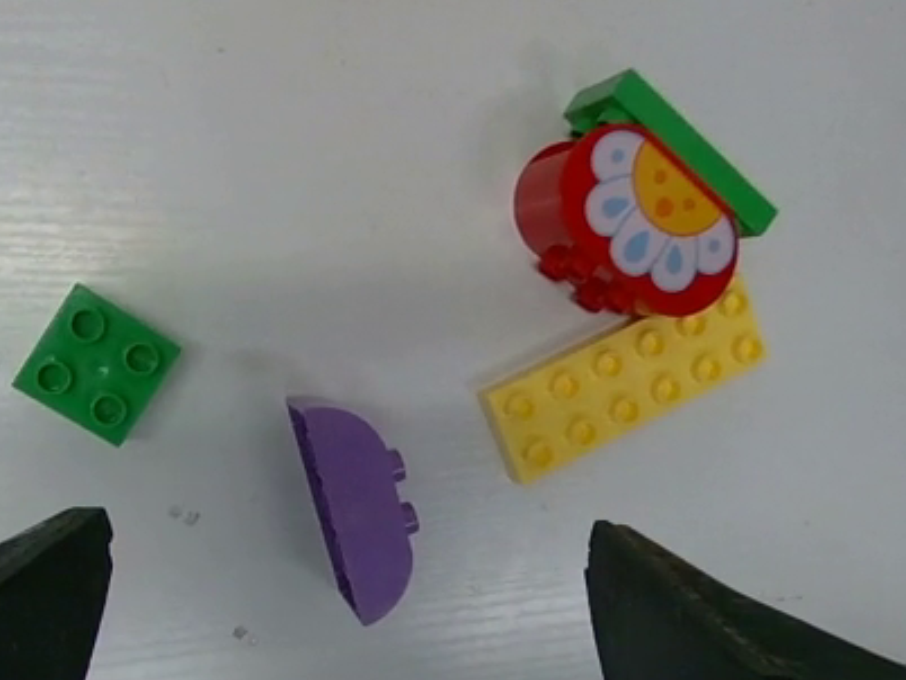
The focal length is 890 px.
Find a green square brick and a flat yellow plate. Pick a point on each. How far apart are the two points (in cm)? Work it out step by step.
Green square brick: at (98, 361), depth ≈ 22.8 cm
Flat yellow plate: at (627, 377), depth ≈ 28.0 cm
Gap in the image plane ≈ 15.1 cm
Depth gap = 28.0 - 22.8 = 5.2 cm
Straight-line distance = √(gap in the image plane² + depth gap²) = √(15.1² + 5.2²) = 16.0 cm
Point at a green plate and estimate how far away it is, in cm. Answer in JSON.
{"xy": [704, 160], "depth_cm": 25.2}
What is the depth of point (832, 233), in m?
0.302
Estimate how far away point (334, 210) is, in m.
0.257
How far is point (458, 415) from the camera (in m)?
0.276
